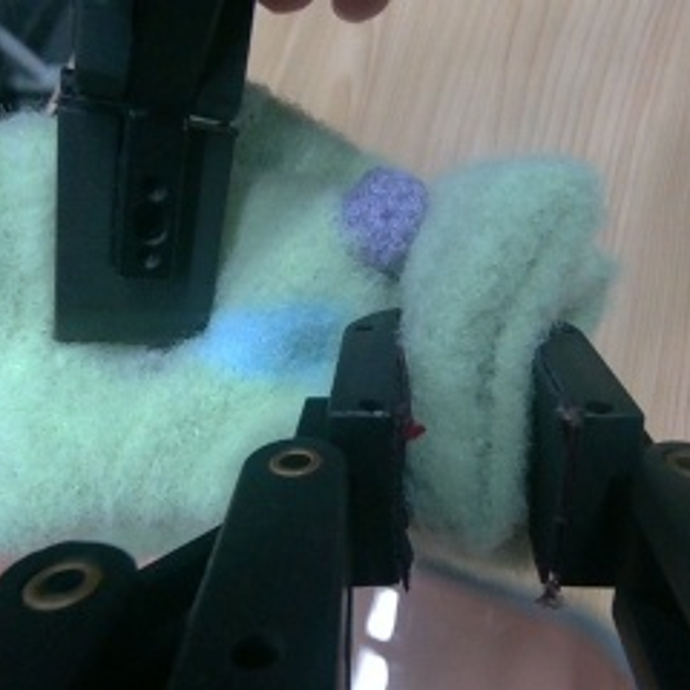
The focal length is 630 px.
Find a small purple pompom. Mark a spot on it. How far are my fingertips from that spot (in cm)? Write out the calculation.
Where the fingertips would meet: at (452, 387), depth ≈ 11.4 cm
Small purple pompom: at (389, 196), depth ≈ 10.0 cm
Forward = object depth - fingertip depth = 10.0 - 11.4 = -1.4 cm
Right of the fingertips ≈ -1.1 cm
Down from the fingertips ≈ -3.1 cm
Straight-line distance = √(forward² + right² + down²) = √((-1.4)² + (-1.1)² + (-3.1)²) = 3.6 cm
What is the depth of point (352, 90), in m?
0.354
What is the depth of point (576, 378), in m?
0.081
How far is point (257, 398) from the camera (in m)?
0.097
